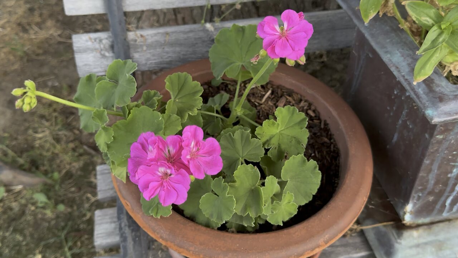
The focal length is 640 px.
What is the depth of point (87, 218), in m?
0.997
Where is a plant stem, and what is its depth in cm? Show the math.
Pixel: (73, 103)
Opposite edges: (34, 93), (122, 116)
Size in pixels = √((122 - 34)² + (116 - 93)²) = 91 px
Physical size ≈ 8.7 cm
Distance from the camera = focal length · physical size / size in pixels = 640 · 8.7 / 91 = 61.2 cm
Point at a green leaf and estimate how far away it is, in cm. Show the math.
Pixel: (238, 53)
Opposite edges: (214, 37), (269, 75)
Size in pixels = √((269 - 214)² + (75 - 37)²) = 67 px
Physical size ≈ 7.6 cm
Distance from the camera = focal length · physical size / size in pixels = 640 · 7.6 / 67 = 72.6 cm
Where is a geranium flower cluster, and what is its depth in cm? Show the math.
Pixel: (172, 164)
Opposite edges: (129, 176), (220, 148)
Size in pixels = √((220 - 129)² + (176 - 148)²) = 95 px
Physical size ≈ 8.8 cm
Distance from the camera = focal length · physical size / size in pixels = 640 · 8.8 / 95 = 59.3 cm
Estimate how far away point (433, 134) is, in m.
0.659
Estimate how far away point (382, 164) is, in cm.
78.2
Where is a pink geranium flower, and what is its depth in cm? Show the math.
Pixel: (285, 35)
Opposite edges: (262, 38), (312, 30)
Size in pixels = √((312 - 262)² + (38 - 30)²) = 51 px
Physical size ≈ 4.8 cm
Distance from the camera = focal length · physical size / size in pixels = 640 · 4.8 / 51 = 60.2 cm
